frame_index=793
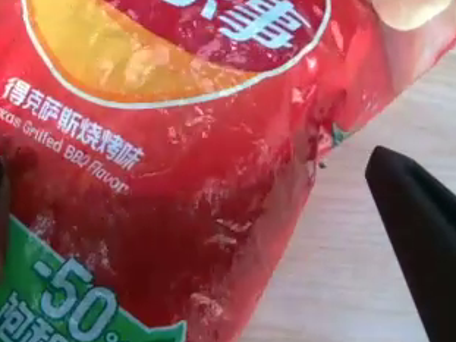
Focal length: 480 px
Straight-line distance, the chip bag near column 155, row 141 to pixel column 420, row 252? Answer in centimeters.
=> The vector from the chip bag near column 155, row 141 to pixel column 420, row 252 has a length of 6.0 cm.
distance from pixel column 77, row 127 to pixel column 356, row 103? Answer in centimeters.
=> The straight-line distance between pixel column 77, row 127 and pixel column 356, row 103 is 7.2 cm.
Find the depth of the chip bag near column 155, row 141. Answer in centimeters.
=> From the viewpoint of this photo, the chip bag near column 155, row 141 is 10.7 cm away.
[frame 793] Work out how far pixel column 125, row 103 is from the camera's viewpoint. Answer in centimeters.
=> Pixel column 125, row 103 sits 10.8 cm from the camera.
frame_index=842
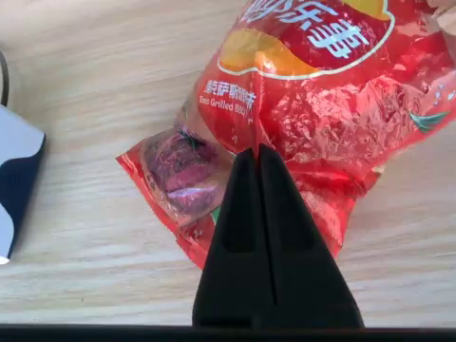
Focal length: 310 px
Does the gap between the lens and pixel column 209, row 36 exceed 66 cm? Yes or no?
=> no
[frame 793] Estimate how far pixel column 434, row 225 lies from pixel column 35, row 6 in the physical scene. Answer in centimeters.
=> The real-world distance between pixel column 35, row 6 and pixel column 434, row 225 is approximately 10.4 cm.
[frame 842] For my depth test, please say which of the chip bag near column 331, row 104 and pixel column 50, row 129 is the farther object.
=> Checking the chip bag near column 331, row 104 against pixel column 50, row 129, the farther from the camera turns out to be pixel column 50, row 129.
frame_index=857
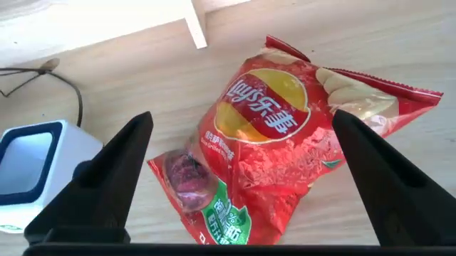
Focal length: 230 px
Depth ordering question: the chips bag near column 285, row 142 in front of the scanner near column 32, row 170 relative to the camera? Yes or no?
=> yes
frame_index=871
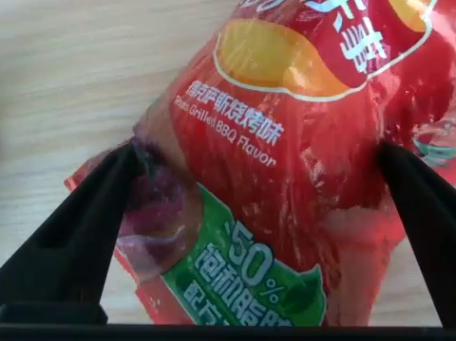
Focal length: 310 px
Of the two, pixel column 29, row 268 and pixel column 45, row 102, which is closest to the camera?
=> In the comparison between pixel column 29, row 268 and pixel column 45, row 102, the closer to the camera is pixel column 29, row 268.
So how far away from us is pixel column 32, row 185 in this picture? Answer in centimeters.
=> In camera coordinates, pixel column 32, row 185 has a depth of 20.4 cm.
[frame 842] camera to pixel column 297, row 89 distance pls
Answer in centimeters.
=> Judging by eye, pixel column 297, row 89 is 12.2 cm from the camera.
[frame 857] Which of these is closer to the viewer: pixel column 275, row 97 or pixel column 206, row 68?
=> In the depth comparison of pixel column 275, row 97 and pixel column 206, row 68, the closer one is pixel column 275, row 97.
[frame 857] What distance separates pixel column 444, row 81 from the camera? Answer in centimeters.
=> The depth at pixel column 444, row 81 is 25.0 cm.
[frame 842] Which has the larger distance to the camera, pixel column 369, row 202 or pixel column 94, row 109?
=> Between pixel column 369, row 202 and pixel column 94, row 109, the more distant from the lens is pixel column 94, row 109.
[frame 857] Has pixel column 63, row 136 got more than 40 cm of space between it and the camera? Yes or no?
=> no
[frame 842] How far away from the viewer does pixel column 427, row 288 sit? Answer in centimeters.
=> Pixel column 427, row 288 lies at roughly 16.5 cm from the camera.
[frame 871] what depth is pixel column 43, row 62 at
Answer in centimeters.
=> The depth at pixel column 43, row 62 is 25.9 cm.
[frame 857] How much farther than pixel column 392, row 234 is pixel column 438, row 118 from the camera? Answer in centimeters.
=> The depth of pixel column 438, row 118 exceeds that of pixel column 392, row 234 by 15.2 cm.
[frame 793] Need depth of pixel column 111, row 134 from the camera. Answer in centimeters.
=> Pixel column 111, row 134 appears at a camera distance of 10.6 cm.
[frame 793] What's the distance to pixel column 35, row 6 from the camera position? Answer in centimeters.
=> Pixel column 35, row 6 appears at a camera distance of 11.6 cm.
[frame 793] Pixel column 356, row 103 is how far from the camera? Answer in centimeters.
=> The range from the camera to pixel column 356, row 103 is 13.1 cm.
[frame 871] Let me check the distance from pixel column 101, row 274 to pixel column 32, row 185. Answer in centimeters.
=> Measured in 3D, the distance from pixel column 101, row 274 to pixel column 32, row 185 is 14.6 cm.
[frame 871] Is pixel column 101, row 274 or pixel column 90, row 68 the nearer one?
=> Of pixel column 101, row 274 and pixel column 90, row 68, nearest the camera position is pixel column 101, row 274.
